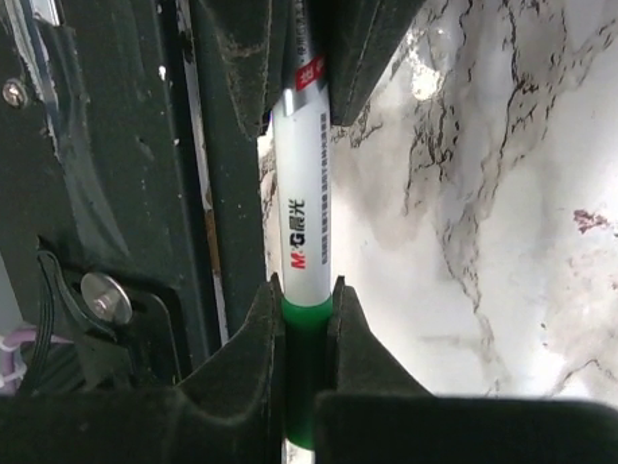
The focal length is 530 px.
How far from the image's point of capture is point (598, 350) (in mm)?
163

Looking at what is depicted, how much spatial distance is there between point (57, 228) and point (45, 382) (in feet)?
0.329

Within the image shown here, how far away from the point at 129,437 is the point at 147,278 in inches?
8.74

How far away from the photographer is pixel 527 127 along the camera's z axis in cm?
14.3

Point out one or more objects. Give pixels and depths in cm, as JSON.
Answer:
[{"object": "white marker", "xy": [303, 217], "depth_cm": 10.4}]

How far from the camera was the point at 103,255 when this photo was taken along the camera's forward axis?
0.251 meters

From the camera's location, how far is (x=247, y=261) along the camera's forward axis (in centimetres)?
21.7

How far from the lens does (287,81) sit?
86 millimetres

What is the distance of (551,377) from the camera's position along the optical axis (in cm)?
17.6

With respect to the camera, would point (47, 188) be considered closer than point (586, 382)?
No

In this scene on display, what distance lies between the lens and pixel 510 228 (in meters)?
0.158

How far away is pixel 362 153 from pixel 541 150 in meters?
0.054

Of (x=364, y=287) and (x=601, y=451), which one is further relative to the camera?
(x=364, y=287)

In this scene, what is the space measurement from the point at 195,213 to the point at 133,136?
3.9cm

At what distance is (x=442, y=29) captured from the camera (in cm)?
14.1

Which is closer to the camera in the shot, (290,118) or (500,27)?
(290,118)

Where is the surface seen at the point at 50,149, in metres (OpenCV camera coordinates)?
(-0.111, -0.036, 0.231)

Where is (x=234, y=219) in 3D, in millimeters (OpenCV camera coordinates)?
(-29, -5, 211)
